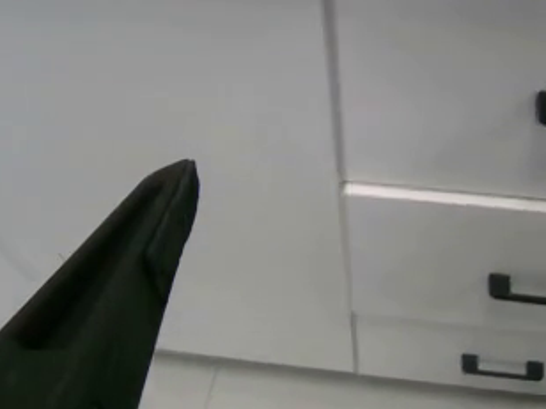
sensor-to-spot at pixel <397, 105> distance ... 38 cm.
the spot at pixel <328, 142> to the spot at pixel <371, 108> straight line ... 5 cm.
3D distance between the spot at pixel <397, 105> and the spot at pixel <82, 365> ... 33 cm.
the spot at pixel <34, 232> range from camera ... 63 cm.
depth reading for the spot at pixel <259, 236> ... 54 cm.
